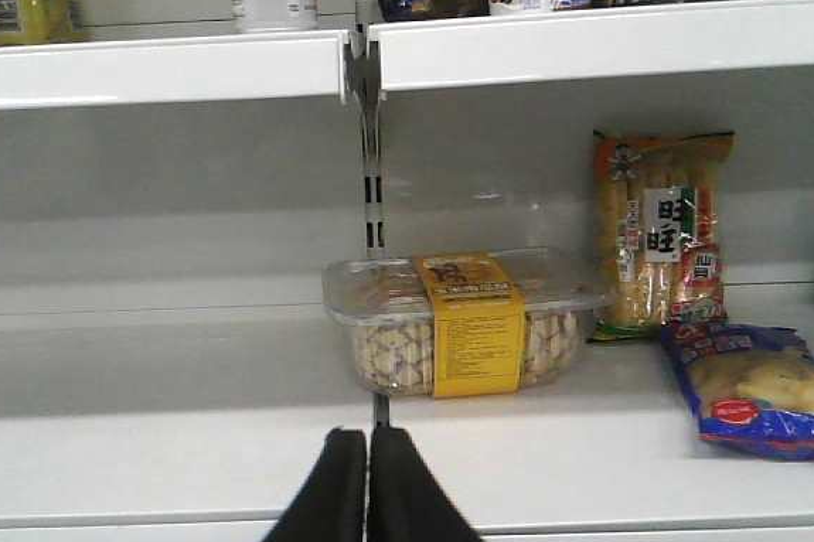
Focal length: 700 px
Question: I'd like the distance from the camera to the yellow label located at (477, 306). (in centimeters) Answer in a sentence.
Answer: The yellow label located at (477, 306) is at a depth of 55 cm.

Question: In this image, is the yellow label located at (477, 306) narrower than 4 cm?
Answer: Nope.

